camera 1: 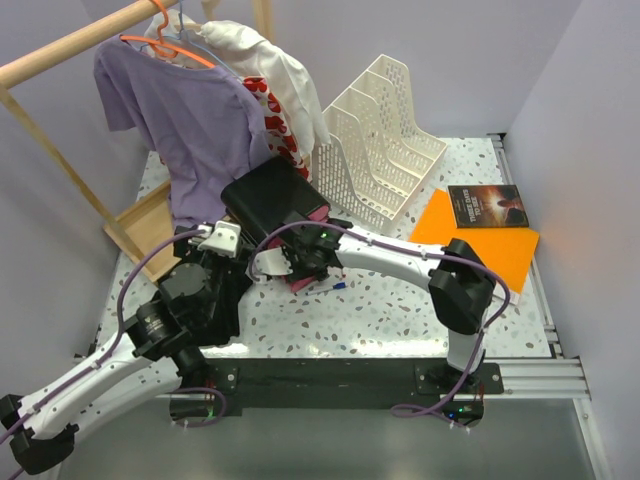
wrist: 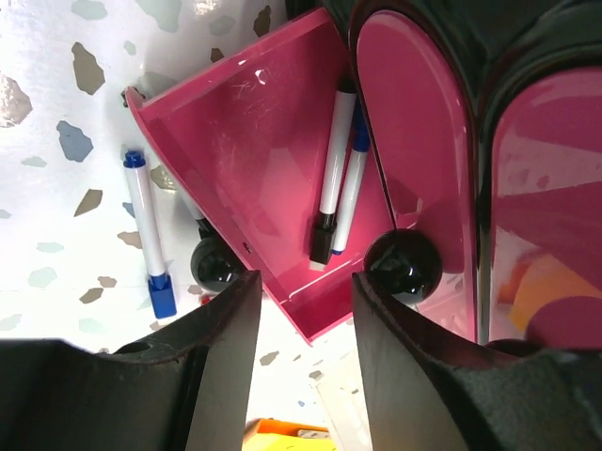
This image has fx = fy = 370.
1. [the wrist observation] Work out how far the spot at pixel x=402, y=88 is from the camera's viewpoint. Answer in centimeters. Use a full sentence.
Along the camera's viewing axis, the spot at pixel x=402, y=88 is 9.8 centimeters out.
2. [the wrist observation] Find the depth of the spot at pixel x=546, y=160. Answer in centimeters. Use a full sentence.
The spot at pixel x=546, y=160 is at a depth of 6.5 centimeters.
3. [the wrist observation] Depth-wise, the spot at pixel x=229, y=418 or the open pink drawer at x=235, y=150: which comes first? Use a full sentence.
Of the spot at pixel x=229, y=418 and the open pink drawer at x=235, y=150, nearest the camera position is the spot at pixel x=229, y=418.
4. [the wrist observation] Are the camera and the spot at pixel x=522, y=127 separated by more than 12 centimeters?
no
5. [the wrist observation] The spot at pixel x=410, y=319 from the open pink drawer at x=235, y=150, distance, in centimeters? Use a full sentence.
The estimated distance from the open pink drawer at x=235, y=150 to the spot at pixel x=410, y=319 is 12.2 centimeters.
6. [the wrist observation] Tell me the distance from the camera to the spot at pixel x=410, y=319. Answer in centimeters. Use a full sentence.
Measured from the camera, the spot at pixel x=410, y=319 is 9.1 centimeters away.
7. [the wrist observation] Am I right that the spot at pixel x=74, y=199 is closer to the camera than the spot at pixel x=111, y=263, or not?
yes
